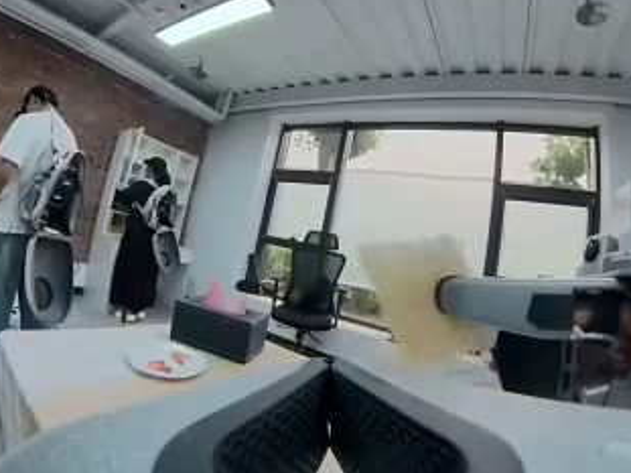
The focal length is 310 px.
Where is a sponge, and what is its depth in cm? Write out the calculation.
Position in the image: (406, 297)
Edge pixels: (408, 240), (447, 362)
Size in the image = √((447 - 408)² + (362 - 240)²) = 128 px
True size ≈ 8.0 cm
Distance from the camera = focal length · true size / size in the image = 310 · 8.0 / 128 = 19.4 cm
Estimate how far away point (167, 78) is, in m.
3.41
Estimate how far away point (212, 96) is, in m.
4.26
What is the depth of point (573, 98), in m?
2.25
